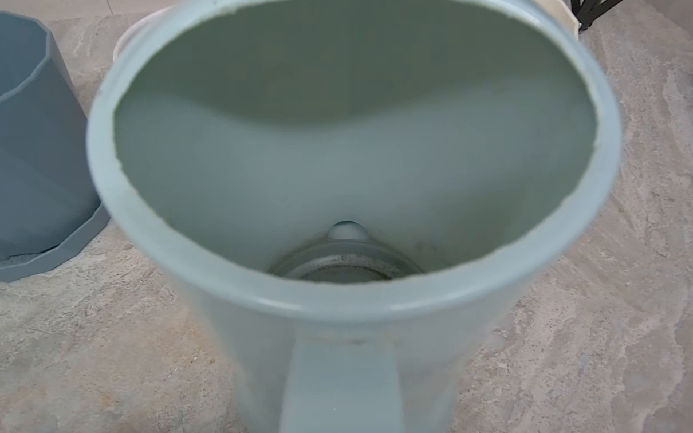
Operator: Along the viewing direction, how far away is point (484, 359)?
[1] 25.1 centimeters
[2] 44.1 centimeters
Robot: [1]
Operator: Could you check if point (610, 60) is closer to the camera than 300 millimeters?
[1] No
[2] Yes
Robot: [1]
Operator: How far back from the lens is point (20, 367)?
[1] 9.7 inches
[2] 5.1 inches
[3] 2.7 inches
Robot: [1]
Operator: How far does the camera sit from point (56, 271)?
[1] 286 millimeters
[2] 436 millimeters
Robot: [1]
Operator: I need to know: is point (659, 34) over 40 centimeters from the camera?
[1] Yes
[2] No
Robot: [1]
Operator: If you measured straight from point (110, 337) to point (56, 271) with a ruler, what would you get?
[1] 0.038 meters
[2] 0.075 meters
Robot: [2]
